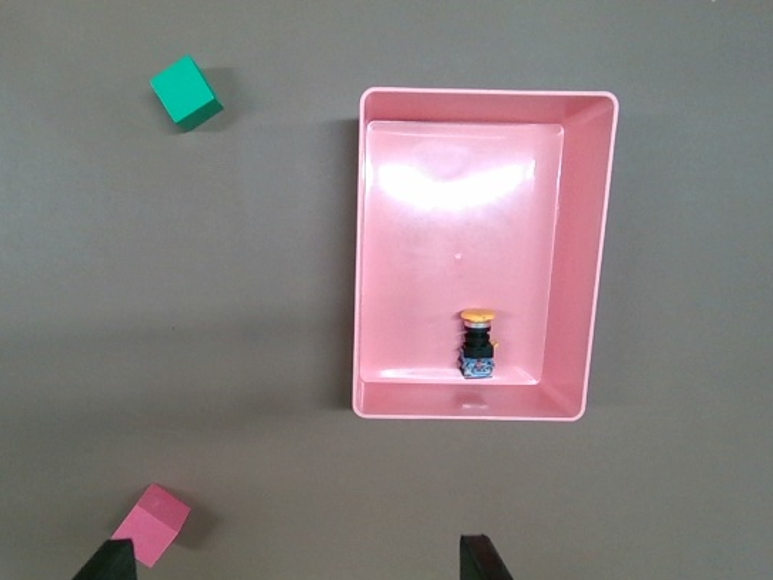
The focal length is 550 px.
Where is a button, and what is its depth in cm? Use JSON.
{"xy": [477, 341], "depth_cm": 62.9}
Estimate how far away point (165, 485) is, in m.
0.70
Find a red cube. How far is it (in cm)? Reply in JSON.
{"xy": [150, 526], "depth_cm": 64.2}
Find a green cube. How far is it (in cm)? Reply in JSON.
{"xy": [185, 93], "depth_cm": 55.6}
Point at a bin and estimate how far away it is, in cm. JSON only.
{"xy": [597, 258], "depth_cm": 54.5}
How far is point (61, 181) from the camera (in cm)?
62.3
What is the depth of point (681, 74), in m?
0.59
